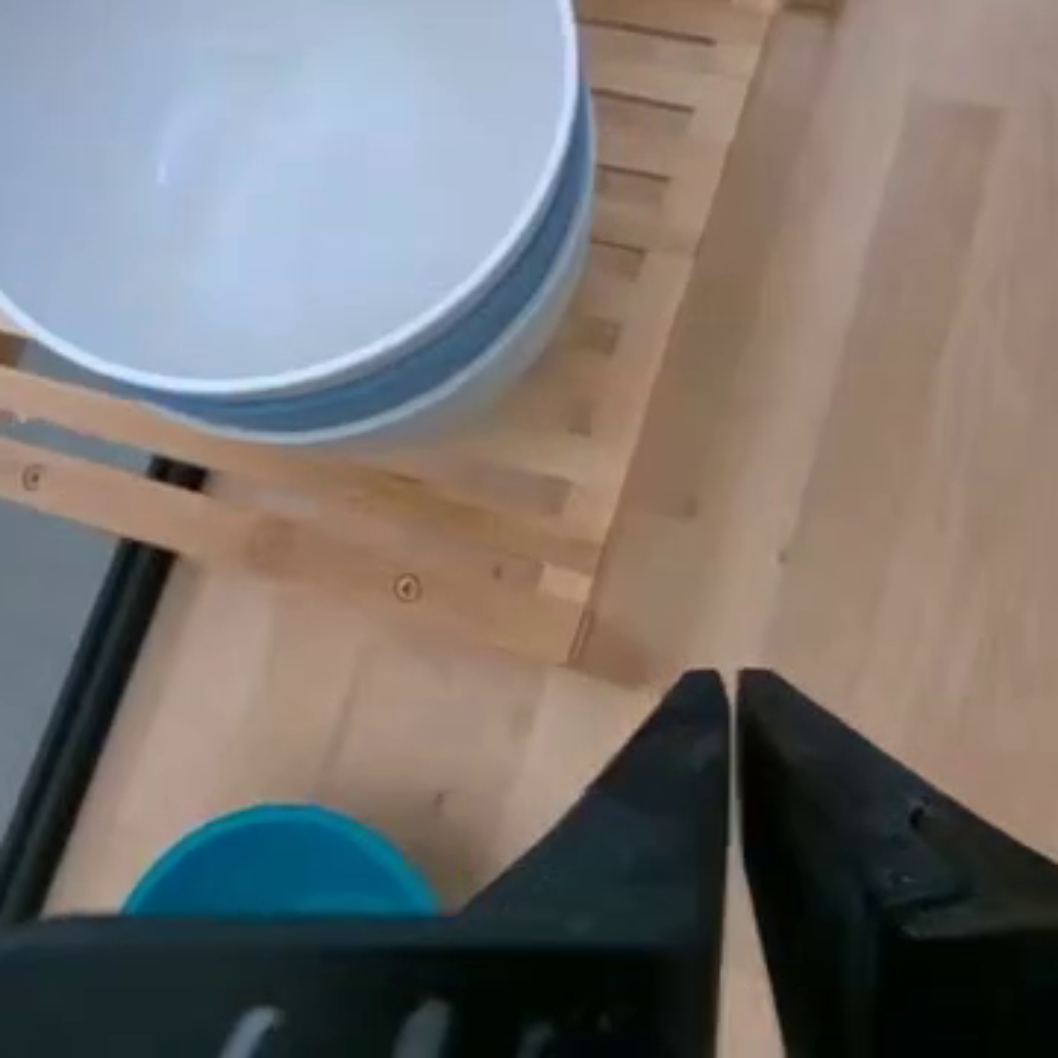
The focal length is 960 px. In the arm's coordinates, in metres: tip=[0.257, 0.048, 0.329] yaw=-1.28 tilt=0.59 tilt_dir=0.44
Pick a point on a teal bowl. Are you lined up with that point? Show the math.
Teal bowl: at (277, 865)
Where the gripper would land: (758, 753)
Offset right in the picture ≈ -0.209 m
Offset up in the picture ≈ -0.049 m
Picture right, in the arm's axes = (cos(yaw), sin(yaw)) = (cos(-1.28), sin(-1.28)) = (0.287, -0.958)
Picture up, in the arm's axes = (-sin(yaw), cos(yaw)) = (0.958, 0.287)
Move = offset right × picture right + offset up × picture up = -0.209 × (0.287, -0.958) + (-0.049) × (0.958, 0.287) = (-0.107, 0.186) m
Goal = tip + move = (0.257, 0.048) + (-0.107, 0.186) = (0.150, 0.234) m
Distance to move = √((-0.107)² + 0.186²) = 0.215 m
Lined up (within 0.02 m)? 0.215 ≥ 0.02, so no
